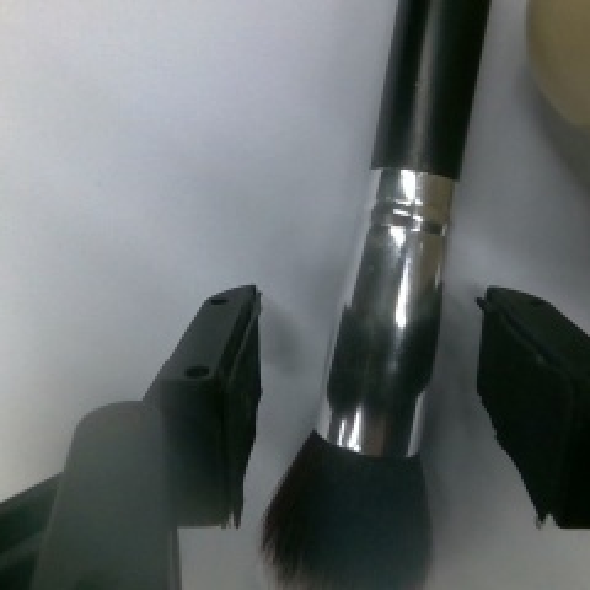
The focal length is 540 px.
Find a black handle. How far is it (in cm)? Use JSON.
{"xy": [441, 25], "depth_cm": 9.2}
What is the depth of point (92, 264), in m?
0.116
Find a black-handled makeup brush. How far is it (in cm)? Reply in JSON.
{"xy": [347, 542], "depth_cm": 9.2}
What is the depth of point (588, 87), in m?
0.087
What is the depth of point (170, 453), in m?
0.067
